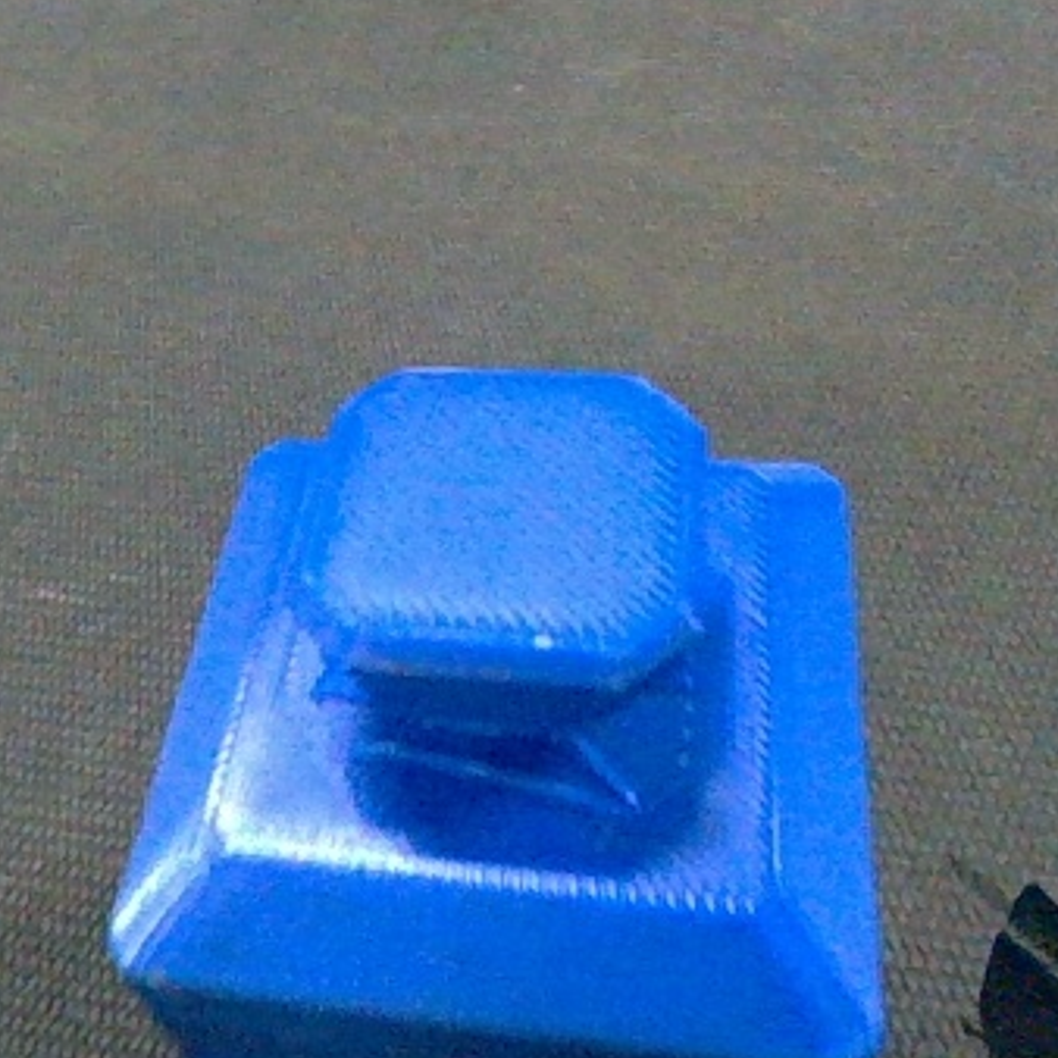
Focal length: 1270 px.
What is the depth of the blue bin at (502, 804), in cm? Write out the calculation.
Actual size ≈ 4.4 cm
Edge pixels: (165, 748), (872, 867)
Size in the image = √((872 - 165)² + (867 - 748)²) = 717 px
Distance from the camera = focal length × actual size / size in the image = 1270 × 4.4 / 717 = 7.8 cm
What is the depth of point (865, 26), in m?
0.27
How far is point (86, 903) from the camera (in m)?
0.16
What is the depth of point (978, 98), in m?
0.25
